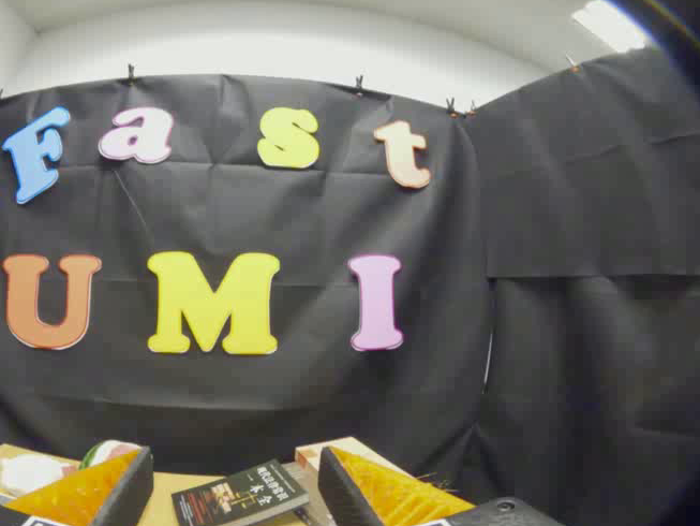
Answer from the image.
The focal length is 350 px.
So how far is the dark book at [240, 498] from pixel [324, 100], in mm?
roughly 1383 mm
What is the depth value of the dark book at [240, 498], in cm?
roughly 49.6 cm
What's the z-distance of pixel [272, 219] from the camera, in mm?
roughly 971 mm
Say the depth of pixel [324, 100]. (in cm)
roughly 114.9 cm
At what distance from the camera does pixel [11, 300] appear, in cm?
roughly 63.0 cm
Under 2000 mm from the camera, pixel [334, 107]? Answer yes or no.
yes
